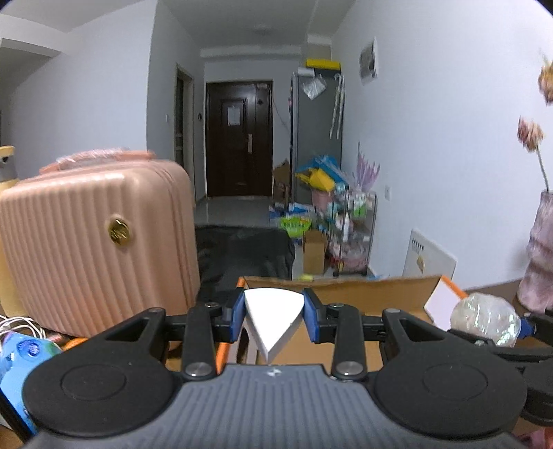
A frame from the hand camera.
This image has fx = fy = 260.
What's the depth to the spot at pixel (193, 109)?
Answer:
about 343.7 cm
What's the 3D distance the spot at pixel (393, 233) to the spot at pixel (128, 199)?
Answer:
about 160.3 cm
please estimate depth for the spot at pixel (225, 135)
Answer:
about 423.3 cm
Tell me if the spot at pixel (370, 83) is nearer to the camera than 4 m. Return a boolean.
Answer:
true
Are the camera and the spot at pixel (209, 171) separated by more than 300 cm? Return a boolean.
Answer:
true
